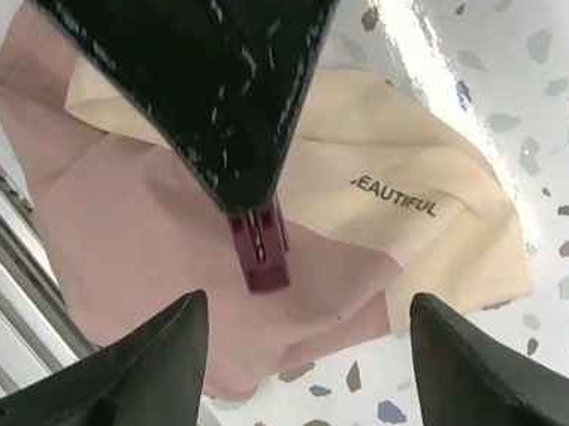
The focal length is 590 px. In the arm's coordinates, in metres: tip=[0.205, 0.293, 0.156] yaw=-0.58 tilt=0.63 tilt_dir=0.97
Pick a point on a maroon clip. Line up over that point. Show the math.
Maroon clip: pixel (260, 238)
Spot straight below the gripper: (307, 202)
Gap right in the image ≈ -0.012 m
Gap up in the image ≈ 0.016 m (as if seen from straight overhead; perspective puts the point's pixel below the landing spot)
Image right, in the arm's axes = (cos(yaw), sin(yaw)) = (cos(-0.58), sin(-0.58)) = (0.836, -0.548)
Image up, in the arm's axes = (-sin(yaw), cos(yaw)) = (0.548, 0.836)
Move = gap right · image right + gap up · image up = -0.012 · (0.836, -0.548) + 0.016 · (0.548, 0.836) = (-0.001, 0.020) m
Goal = tip + move = (0.205, 0.293) + (-0.001, 0.020) = (0.204, 0.313) m
Length of the move = √((-0.001)² + 0.020²) = 0.02002 m
Lined up already (within 0.02 m)? 0.02002 ≥ 0.02, so no
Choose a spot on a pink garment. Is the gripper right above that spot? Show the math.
Pink garment: pixel (133, 235)
Spot straight below the gripper: (307, 202)
Gap right in the image ≈ -0.076 m
Gap up in the image ≈ -0.009 m
Image right, in the arm's axes = (cos(yaw), sin(yaw)) = (cos(-0.58), sin(-0.58)) = (0.836, -0.548)
Image up, in the arm's axes = (-sin(yaw), cos(yaw)) = (0.548, 0.836)
Move = gap right · image right + gap up · image up = -0.076 · (0.836, -0.548) + (-0.009) · (0.548, 0.836) = (-0.068, 0.034) m
Goal = tip + move = (0.205, 0.293) + (-0.068, 0.034) = (0.137, 0.327) m
Length of the move = √((-0.068)² + 0.034²) = 0.076 m
Lined up (within 0.02 m)? 0.076 ≥ 0.02, so no
